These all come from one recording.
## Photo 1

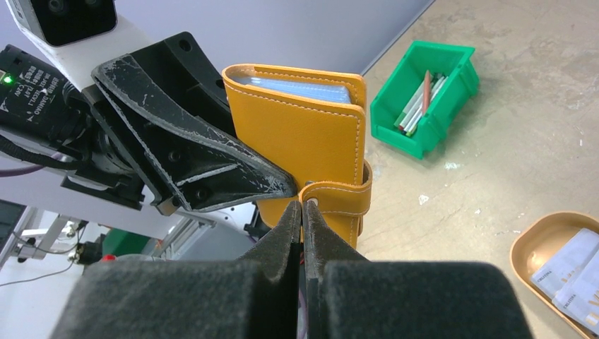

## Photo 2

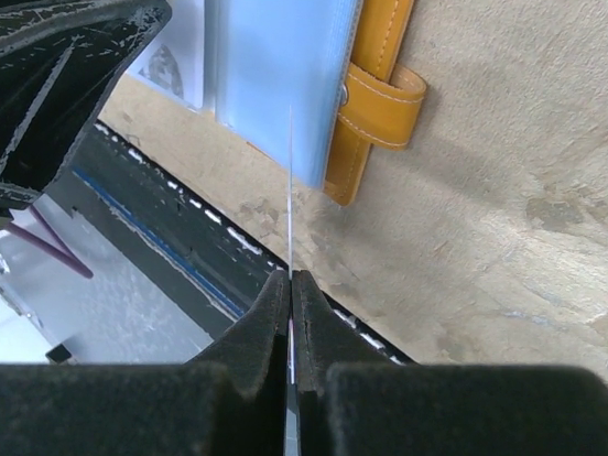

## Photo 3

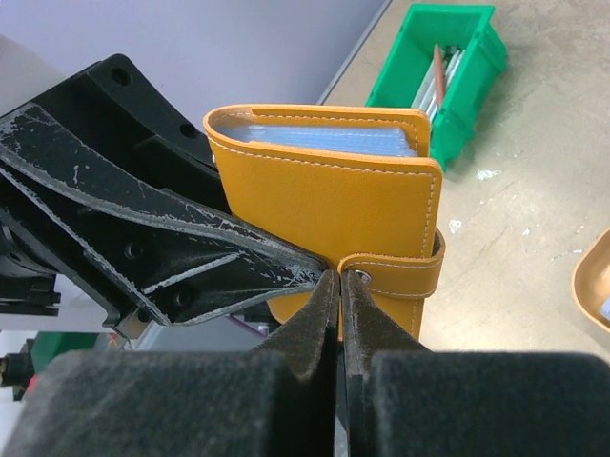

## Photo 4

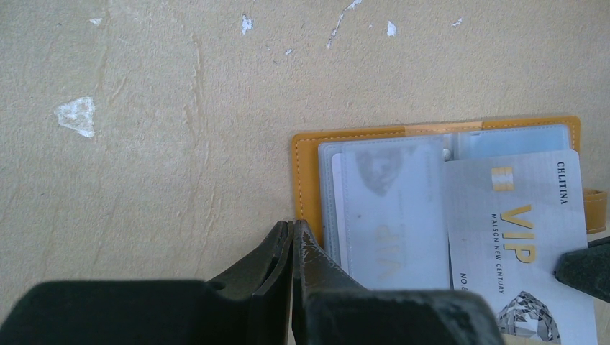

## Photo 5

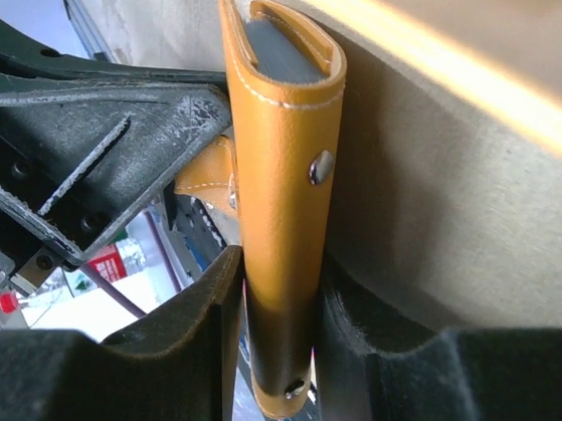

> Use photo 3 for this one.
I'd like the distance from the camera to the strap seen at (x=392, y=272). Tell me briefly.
Roughly 5.5 inches.
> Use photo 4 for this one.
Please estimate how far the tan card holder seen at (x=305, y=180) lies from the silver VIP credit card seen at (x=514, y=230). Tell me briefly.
Roughly 3.8 inches.
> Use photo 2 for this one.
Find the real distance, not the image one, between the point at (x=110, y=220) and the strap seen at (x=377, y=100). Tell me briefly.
~10.9 inches
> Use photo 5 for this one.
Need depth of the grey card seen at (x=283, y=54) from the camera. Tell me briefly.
Roughly 3.7 inches from the viewpoint.
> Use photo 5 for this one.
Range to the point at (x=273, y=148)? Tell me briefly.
3.2 inches or so.
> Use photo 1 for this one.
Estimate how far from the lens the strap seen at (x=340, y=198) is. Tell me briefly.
That's 5.9 inches.
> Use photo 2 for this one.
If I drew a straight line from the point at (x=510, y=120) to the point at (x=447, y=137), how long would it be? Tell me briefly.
It comes to 0.8 inches.
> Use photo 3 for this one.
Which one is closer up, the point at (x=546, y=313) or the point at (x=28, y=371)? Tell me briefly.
Closer: the point at (x=546, y=313)
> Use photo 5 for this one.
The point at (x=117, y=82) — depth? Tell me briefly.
About 5.5 inches from the camera.
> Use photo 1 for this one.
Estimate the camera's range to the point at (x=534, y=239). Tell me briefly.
That's 14.4 inches.
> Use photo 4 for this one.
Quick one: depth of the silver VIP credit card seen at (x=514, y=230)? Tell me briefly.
Around 5.3 inches.
